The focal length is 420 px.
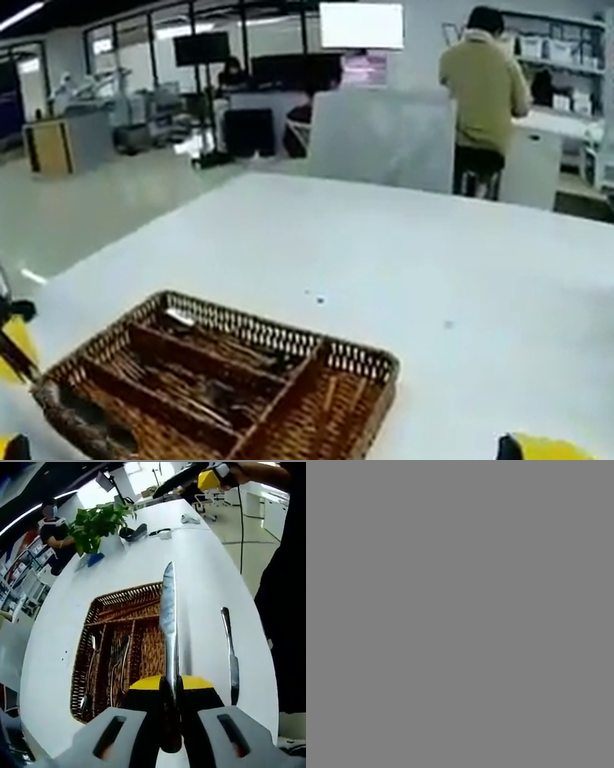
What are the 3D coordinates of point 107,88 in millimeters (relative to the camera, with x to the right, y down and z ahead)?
(-2819, -2138, 5349)

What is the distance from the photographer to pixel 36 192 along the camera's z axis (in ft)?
13.513

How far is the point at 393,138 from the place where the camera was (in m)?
1.170

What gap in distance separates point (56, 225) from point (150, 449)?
342.6 cm

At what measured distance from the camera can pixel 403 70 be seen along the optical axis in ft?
17.430

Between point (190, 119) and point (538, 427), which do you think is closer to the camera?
point (538, 427)

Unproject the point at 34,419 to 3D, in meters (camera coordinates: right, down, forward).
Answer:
(-0.324, 0.226, 0.387)

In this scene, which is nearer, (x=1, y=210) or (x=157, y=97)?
(x=1, y=210)

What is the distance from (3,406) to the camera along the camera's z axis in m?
0.397

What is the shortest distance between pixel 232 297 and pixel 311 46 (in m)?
5.766

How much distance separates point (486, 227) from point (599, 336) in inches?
16.07

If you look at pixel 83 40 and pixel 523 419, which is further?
pixel 83 40

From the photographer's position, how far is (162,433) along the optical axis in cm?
38.6

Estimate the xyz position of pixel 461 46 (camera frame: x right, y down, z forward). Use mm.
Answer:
(878, -1028, 2071)

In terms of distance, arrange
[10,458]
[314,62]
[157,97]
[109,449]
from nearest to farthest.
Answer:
[10,458]
[109,449]
[314,62]
[157,97]

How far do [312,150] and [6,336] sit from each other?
1.105m

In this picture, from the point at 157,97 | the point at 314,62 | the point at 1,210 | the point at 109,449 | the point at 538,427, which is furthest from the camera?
the point at 157,97

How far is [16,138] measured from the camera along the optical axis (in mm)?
5233

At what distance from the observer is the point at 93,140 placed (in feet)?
15.641

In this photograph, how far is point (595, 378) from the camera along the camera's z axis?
0.434 metres

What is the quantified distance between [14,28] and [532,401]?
732.6cm

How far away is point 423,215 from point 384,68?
258.5 centimetres

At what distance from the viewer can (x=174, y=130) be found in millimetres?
5556
